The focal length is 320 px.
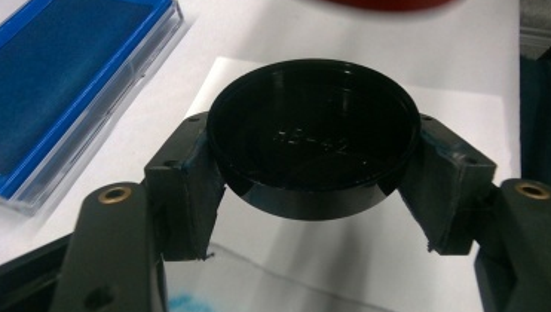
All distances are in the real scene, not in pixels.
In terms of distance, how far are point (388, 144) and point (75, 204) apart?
0.135m

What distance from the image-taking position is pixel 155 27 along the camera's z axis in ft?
0.598

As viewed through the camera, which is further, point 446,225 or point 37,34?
point 37,34

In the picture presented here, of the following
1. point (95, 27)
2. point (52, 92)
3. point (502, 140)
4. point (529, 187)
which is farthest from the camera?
point (95, 27)

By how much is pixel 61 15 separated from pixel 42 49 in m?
0.028

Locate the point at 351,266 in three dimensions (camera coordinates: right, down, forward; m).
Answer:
(0.029, 0.042, 0.120)

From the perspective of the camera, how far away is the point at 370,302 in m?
0.113

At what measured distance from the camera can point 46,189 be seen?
0.482 feet

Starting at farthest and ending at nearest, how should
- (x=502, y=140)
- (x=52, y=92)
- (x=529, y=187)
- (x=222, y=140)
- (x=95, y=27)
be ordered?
(x=95, y=27)
(x=52, y=92)
(x=502, y=140)
(x=222, y=140)
(x=529, y=187)

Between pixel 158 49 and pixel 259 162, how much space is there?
127 millimetres

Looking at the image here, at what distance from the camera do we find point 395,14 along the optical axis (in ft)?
0.620

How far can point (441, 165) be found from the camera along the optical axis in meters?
0.075

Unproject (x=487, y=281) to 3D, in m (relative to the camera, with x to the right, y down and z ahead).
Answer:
(0.045, 0.026, 0.065)

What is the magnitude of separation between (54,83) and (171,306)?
0.125 m

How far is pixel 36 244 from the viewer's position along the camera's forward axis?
138 mm

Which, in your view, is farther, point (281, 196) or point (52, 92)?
point (52, 92)

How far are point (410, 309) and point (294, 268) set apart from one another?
0.142 feet

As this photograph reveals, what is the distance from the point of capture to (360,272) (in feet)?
0.388

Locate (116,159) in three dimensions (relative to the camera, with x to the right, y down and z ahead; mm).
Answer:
(-75, 2, 155)

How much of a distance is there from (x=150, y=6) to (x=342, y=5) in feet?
0.376

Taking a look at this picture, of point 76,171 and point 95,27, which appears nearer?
point 76,171

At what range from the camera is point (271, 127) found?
0.101 m

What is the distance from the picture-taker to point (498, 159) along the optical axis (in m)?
0.136
